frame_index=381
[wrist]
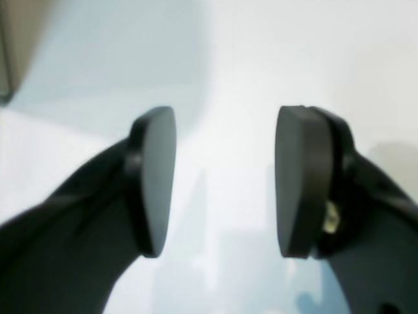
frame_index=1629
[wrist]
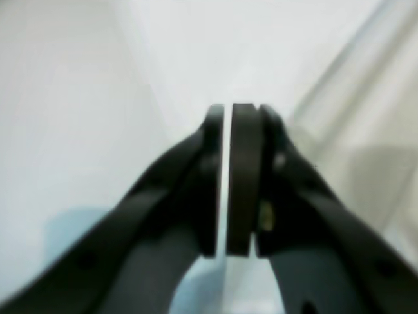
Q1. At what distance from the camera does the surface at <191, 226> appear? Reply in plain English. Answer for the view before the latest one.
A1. The camera is 212 mm from the surface at <191, 226>.

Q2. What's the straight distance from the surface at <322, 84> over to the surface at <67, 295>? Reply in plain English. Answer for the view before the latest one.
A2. Straight line: 155 mm.

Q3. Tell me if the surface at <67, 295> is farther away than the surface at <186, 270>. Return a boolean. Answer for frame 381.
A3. false

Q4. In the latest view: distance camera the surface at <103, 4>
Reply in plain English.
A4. It's about 178 mm away.

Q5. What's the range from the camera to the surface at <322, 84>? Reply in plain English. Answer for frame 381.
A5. Looks like 182 mm.

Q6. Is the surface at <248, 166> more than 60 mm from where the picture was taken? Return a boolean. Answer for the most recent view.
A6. true

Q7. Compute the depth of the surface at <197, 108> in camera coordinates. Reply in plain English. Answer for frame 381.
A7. The depth is 213 mm.

